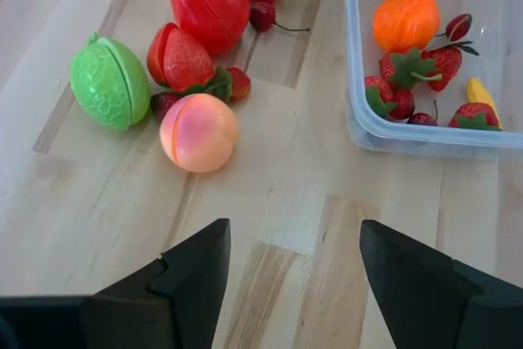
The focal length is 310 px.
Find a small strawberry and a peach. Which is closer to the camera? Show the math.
Small strawberry: at (240, 80), depth ~ 24.4 cm
Peach: at (199, 132), depth ~ 20.2 cm
Comparison: 20.2 < 24.4
Closer to the camera: peach
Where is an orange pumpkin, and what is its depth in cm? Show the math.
Location: (406, 19)
Edge pixels: (374, 26), (439, 26)
Span in pixels = 439 - 374 = 65 px
Physical span ~ 4.9 cm
Depth = focal length * physical span / span in pixels = 310 * 4.9 / 65 = 23.4 cm
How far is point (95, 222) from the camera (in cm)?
21.8
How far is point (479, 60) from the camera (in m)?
0.288
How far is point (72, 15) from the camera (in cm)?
26.8
